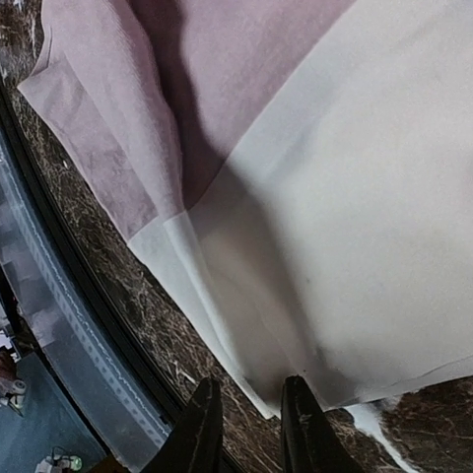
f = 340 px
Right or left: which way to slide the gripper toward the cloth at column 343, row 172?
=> Right.
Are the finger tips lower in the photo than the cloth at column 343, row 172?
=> Yes.
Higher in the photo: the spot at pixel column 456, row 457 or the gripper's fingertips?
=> The gripper's fingertips.
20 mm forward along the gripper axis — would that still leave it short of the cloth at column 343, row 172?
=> No.
